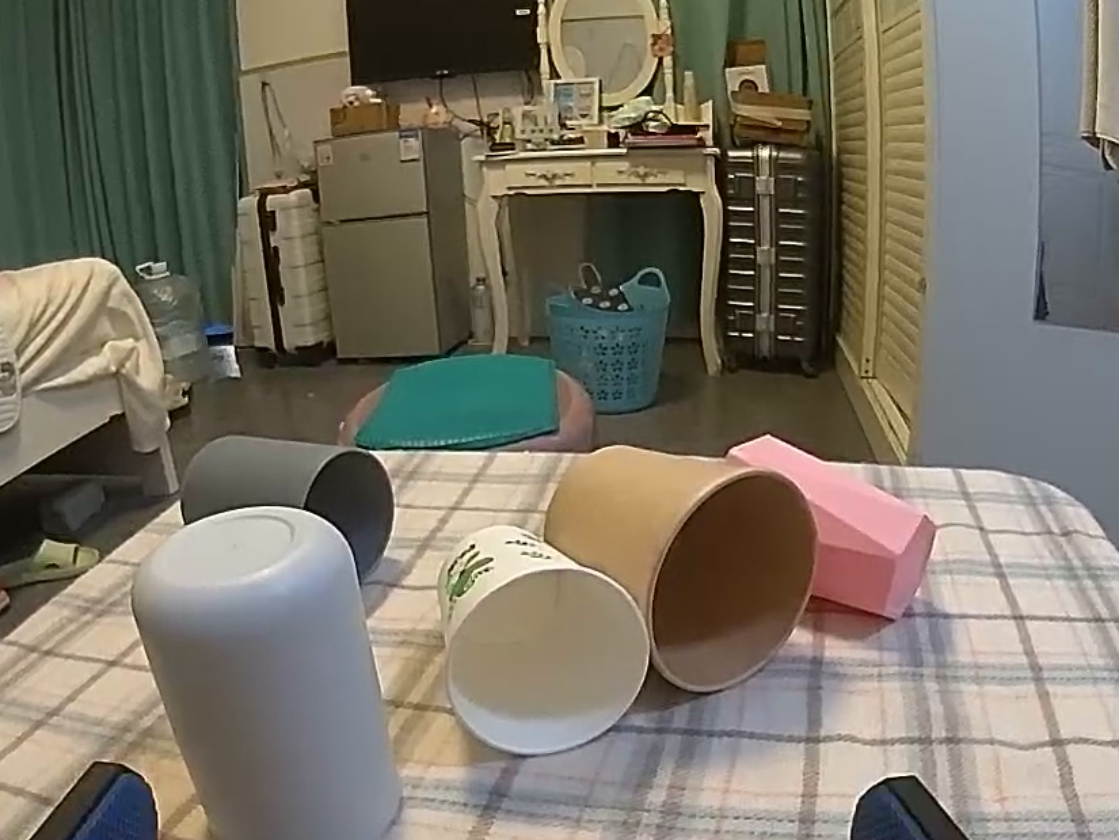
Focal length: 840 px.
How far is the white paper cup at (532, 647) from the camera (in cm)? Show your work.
Actual size ≈ 7.3 cm
Edges: (480, 742), (579, 563)
Apparent size = sqrt((579 - 480)^2 + (742 - 563)^2) = 205 px
Depth = focal length * actual size / apparent size = 840 * 7.3 / 205 = 29.9 cm
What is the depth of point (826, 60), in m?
2.333
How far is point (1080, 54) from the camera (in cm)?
99.8
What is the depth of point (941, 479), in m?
0.482
